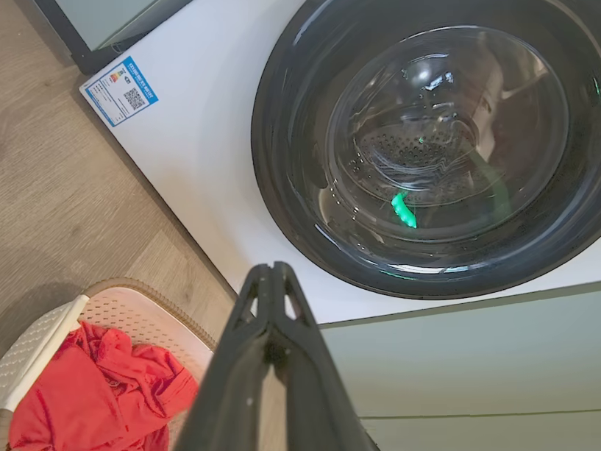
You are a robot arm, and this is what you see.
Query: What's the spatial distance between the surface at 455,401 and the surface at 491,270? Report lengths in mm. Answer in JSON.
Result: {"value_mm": 507}
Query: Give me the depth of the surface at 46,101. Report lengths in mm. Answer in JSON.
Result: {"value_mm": 514}
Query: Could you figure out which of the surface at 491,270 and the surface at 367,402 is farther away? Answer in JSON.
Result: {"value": "surface at 367,402"}
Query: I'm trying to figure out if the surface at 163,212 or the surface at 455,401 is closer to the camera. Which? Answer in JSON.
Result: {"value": "surface at 163,212"}
